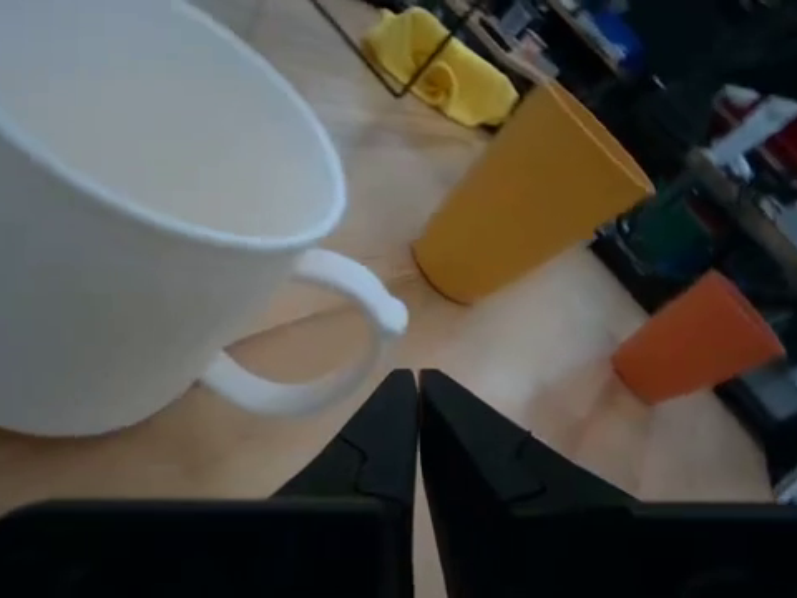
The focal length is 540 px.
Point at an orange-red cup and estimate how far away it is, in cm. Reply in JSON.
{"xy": [708, 339], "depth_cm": 40.3}
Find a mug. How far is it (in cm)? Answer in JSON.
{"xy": [37, 221], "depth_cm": 9.0}
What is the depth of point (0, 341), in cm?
11.1
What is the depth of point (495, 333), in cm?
35.6
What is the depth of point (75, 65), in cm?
13.3
